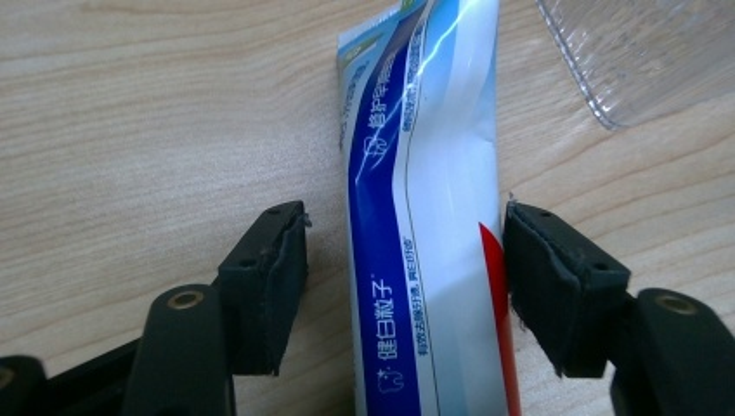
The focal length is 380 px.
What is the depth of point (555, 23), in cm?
12.9
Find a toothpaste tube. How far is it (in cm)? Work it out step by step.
Pixel: (425, 226)
Edge pixels: (348, 212), (497, 205)
Span in the image = sqrt((497 - 348)**2 + (212 - 205)**2) = 149 px
Real span ~ 3.2 cm
Depth = focal length * real span / span in the image = 380 * 3.2 / 149 = 8.2 cm
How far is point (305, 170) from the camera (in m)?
0.118
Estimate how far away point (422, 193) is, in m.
0.083
